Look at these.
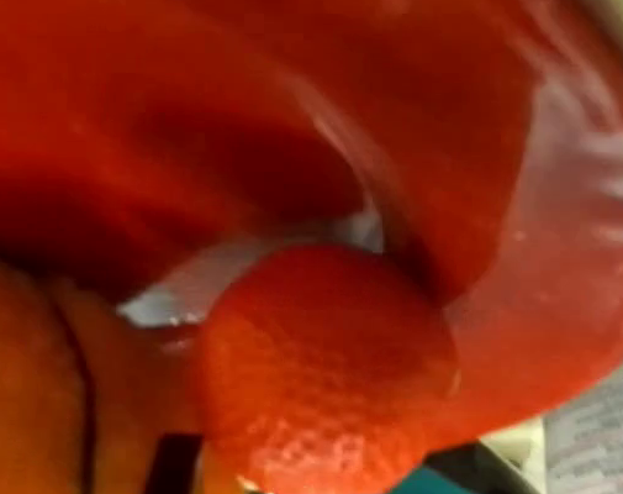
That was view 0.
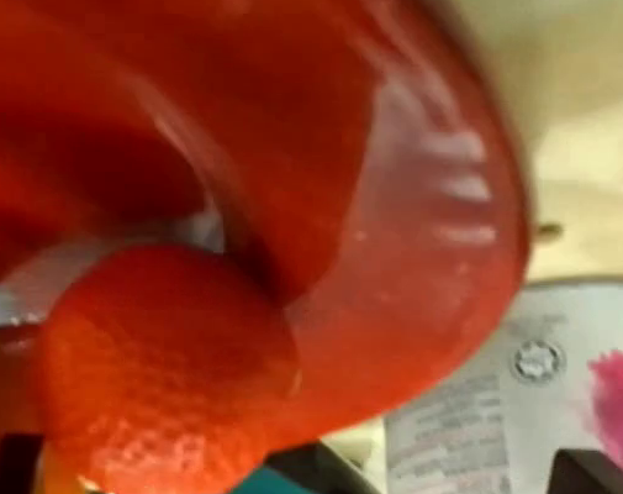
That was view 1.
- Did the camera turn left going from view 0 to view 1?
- No.
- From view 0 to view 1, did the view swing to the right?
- Yes.
